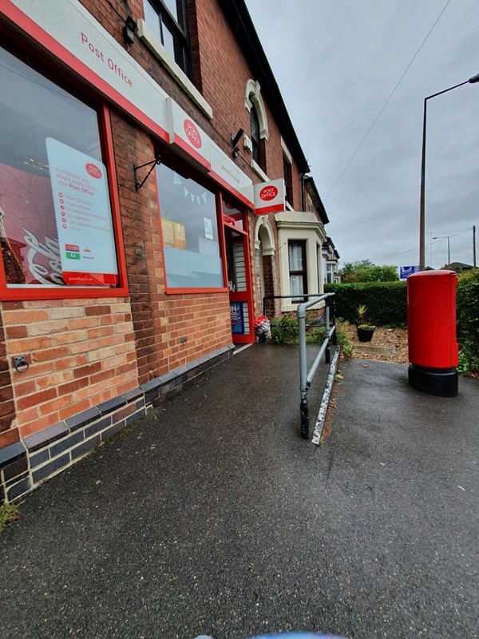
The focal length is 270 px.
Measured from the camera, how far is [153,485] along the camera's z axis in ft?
5.88

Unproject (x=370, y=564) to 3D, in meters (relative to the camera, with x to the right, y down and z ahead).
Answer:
(0.61, 1.13, 1.24)

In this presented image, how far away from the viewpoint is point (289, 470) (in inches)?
74.0

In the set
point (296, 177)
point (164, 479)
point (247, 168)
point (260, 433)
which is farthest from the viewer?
point (296, 177)

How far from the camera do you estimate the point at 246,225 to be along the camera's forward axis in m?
5.88

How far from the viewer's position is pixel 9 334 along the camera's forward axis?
5.70ft

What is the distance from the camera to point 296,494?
5.45 feet

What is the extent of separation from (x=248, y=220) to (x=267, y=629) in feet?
19.7

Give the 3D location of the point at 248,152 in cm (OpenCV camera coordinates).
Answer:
(21, -382, 613)

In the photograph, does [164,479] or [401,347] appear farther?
[401,347]

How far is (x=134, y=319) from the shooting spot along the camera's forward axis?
2756 mm

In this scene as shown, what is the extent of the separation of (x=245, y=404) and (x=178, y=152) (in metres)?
3.19

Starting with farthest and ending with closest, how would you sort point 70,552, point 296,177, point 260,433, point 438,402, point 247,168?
point 296,177 > point 247,168 > point 438,402 > point 260,433 > point 70,552

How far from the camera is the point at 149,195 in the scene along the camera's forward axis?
3000mm

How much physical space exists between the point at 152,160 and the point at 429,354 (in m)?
3.93

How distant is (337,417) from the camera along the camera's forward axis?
104 inches

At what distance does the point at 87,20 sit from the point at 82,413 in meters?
3.23

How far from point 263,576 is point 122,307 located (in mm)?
2258

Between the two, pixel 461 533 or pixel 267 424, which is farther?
pixel 267 424

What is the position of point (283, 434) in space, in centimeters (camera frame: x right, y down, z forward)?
(39, 100, 232)

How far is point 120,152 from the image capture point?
2635mm

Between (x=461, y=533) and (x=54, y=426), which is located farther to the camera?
(x=54, y=426)

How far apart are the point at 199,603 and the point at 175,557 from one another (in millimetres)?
241
